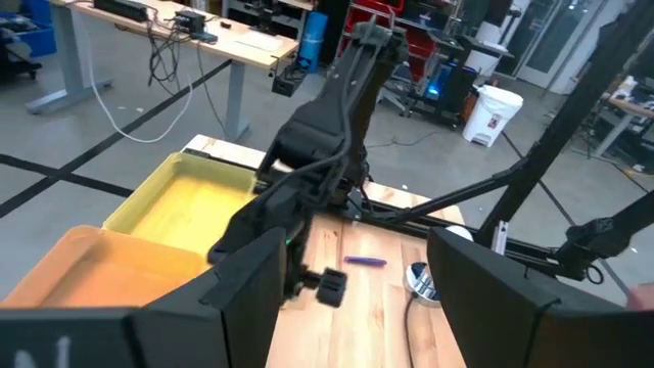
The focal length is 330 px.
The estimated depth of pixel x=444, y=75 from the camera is 4.05 meters.
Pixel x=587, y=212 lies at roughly 3.19 meters from the camera.
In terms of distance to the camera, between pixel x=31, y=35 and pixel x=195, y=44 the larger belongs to pixel x=31, y=35.
